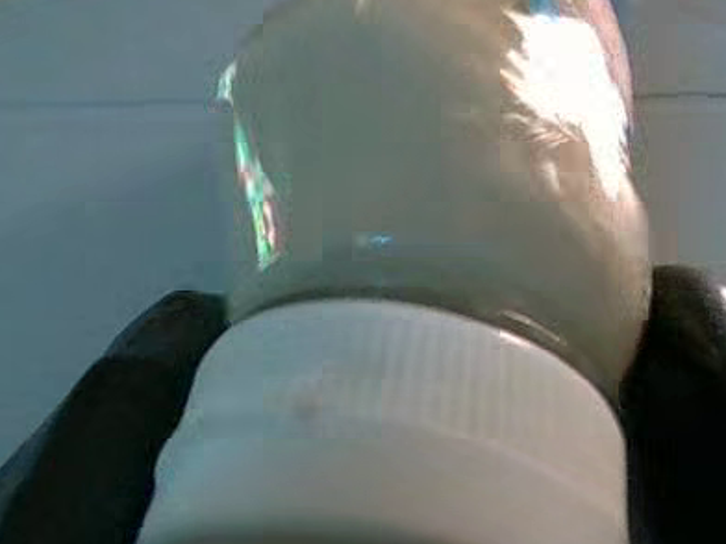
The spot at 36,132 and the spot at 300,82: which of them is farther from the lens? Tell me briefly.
the spot at 36,132
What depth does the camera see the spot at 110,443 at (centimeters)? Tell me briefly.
Looks like 6.4 cm.
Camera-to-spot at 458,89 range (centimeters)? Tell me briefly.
Roughly 7.1 cm.
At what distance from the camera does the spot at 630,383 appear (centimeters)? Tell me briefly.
I'd estimate 7.6 cm.
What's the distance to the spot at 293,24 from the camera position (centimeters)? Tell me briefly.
I'd estimate 7.9 cm.
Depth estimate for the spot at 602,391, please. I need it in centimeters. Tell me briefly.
I'd estimate 6.9 cm.
